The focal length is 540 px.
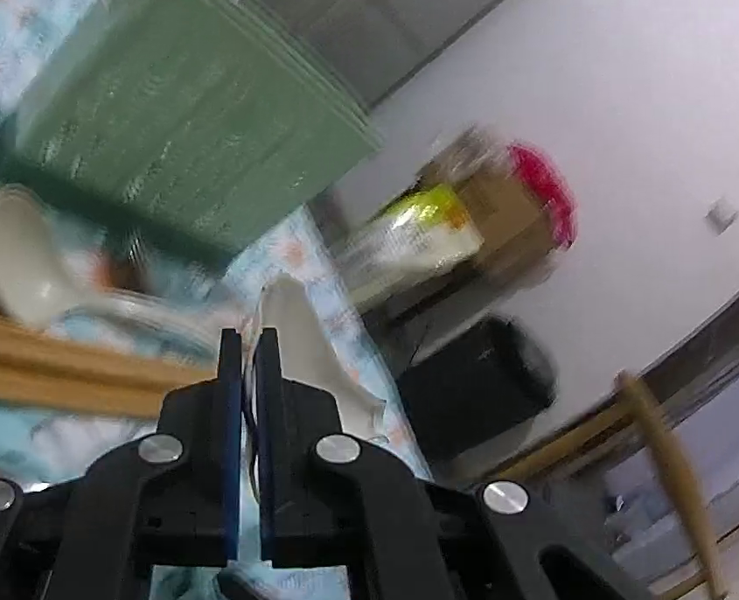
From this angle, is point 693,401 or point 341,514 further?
point 693,401

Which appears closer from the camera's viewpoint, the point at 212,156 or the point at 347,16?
the point at 212,156

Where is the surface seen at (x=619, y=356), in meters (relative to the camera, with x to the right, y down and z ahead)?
(0.919, 0.230, 1.809)

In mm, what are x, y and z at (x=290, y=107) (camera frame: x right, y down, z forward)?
(-38, -97, 256)

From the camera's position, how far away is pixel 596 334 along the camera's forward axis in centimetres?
186.1

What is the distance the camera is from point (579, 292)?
191.5 cm

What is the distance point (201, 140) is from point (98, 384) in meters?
0.13

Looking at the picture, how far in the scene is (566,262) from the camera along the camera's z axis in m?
1.95

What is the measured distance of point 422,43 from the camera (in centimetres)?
219.7

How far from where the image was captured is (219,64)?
0.705ft

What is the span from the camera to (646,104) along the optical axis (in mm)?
1859

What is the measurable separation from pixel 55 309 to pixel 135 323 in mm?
46

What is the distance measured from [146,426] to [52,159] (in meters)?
0.13

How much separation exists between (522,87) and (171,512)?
7.817ft

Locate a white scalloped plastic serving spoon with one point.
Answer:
[302, 349]

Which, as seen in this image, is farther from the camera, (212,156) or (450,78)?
(450,78)

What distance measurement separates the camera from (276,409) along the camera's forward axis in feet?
0.30

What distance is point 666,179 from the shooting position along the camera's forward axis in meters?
1.80
